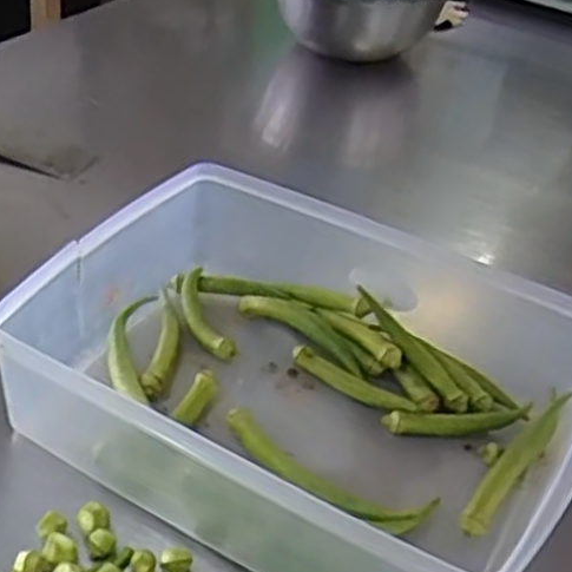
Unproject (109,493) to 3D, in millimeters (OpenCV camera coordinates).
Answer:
(-120, 141, 599)

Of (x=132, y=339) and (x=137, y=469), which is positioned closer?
(x=137, y=469)

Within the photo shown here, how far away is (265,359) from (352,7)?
0.614 m

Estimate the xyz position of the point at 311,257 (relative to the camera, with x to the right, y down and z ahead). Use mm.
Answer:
(22, -24, 770)

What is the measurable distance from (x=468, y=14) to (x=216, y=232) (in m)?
0.893

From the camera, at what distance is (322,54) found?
1259 mm

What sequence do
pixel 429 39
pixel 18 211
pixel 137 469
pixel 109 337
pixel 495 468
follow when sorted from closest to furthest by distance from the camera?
1. pixel 137 469
2. pixel 495 468
3. pixel 109 337
4. pixel 18 211
5. pixel 429 39

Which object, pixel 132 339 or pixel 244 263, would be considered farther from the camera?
pixel 244 263

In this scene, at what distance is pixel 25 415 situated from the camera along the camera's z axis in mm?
617

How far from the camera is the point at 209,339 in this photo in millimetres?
728

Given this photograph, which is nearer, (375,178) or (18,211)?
(18,211)

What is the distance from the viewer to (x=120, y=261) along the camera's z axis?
73.1 centimetres

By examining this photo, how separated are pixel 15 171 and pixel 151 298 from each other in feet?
0.895

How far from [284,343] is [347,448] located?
123 millimetres

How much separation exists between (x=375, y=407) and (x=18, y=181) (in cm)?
46.9

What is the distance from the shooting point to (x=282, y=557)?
0.548 m

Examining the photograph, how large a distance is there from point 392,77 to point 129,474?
0.923 meters

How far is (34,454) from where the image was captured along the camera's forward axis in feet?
2.067

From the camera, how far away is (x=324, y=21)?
1.194 meters

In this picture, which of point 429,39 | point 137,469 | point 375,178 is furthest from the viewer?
point 429,39

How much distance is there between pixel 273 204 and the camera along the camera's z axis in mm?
762

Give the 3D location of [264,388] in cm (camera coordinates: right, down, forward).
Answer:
(-1.7, 8.0, 69.2)

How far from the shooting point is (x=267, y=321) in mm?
769
